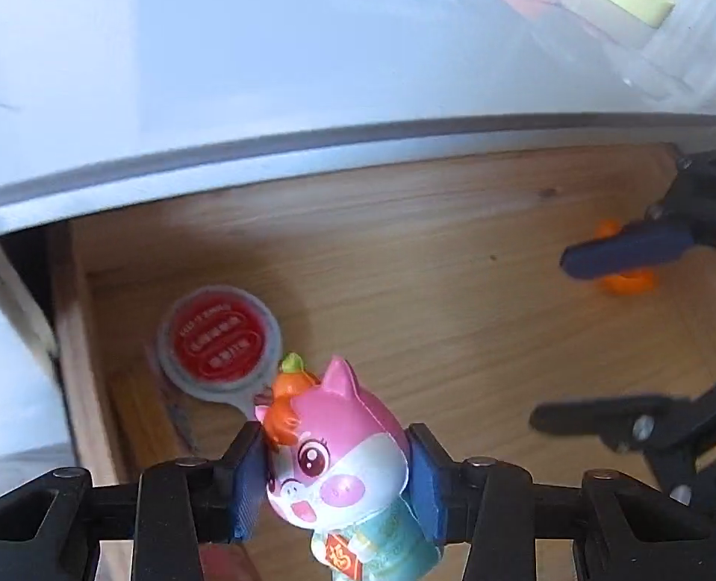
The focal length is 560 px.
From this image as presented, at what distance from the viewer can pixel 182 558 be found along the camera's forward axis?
66mm

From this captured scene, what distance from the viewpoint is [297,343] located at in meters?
0.30

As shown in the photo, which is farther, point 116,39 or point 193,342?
point 193,342

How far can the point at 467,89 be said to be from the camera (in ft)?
0.58

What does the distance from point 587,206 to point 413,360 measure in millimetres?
192

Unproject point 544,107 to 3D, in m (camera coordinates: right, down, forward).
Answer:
(0.068, -0.066, 0.183)

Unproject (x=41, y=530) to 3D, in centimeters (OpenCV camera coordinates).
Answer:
(-4.7, 3.6, 6.6)

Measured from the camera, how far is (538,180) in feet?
1.24

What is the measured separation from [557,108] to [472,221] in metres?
0.18

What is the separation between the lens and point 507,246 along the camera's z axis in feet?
1.21

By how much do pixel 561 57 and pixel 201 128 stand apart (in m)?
0.15

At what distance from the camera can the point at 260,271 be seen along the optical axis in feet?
1.00

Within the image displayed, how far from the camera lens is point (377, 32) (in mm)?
178

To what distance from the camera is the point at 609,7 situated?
0.25 meters

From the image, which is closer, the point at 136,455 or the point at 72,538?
the point at 72,538

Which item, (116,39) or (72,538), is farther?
(116,39)

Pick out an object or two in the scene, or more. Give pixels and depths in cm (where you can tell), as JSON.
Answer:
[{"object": "small orange toy", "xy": [625, 283]}, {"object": "open wooden drawer", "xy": [405, 274], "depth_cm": 34.1}, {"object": "teal robe", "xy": [402, 541], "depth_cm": 11.6}]

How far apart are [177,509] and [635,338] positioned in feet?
1.17
